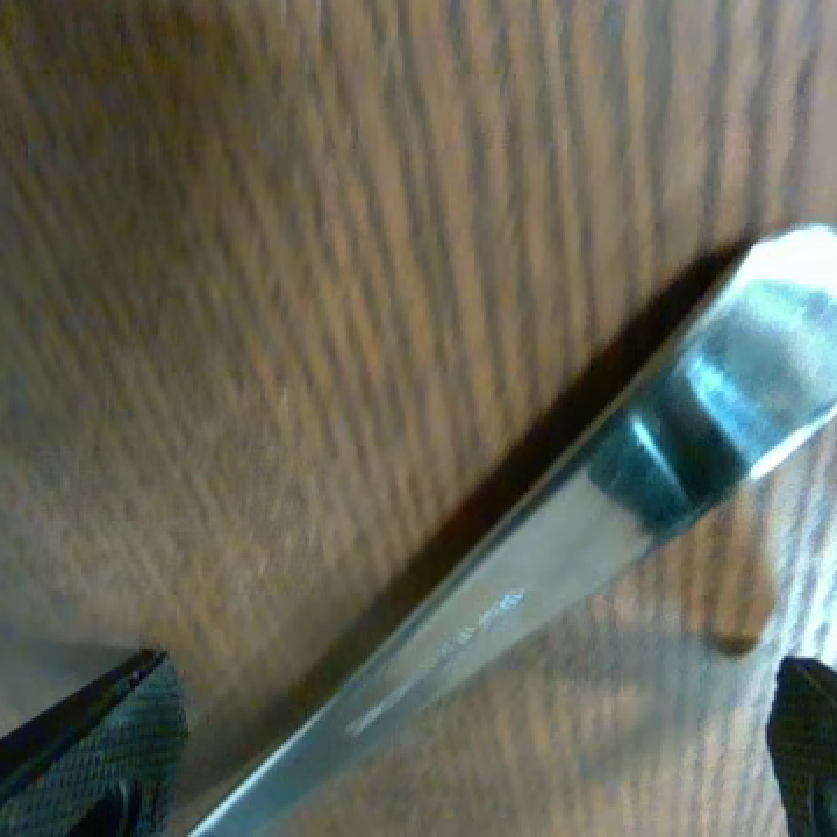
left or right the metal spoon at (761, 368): right
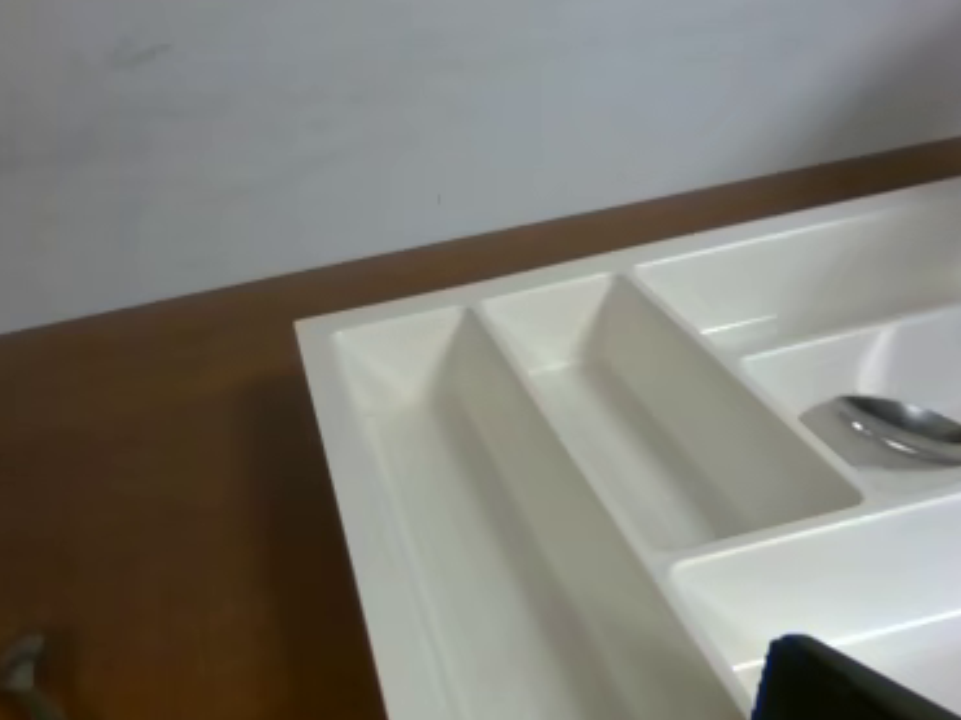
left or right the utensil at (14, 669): left
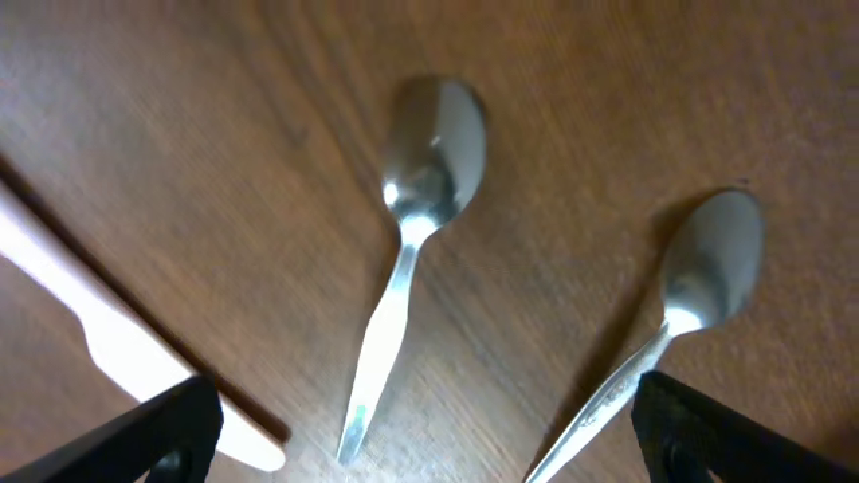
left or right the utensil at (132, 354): left
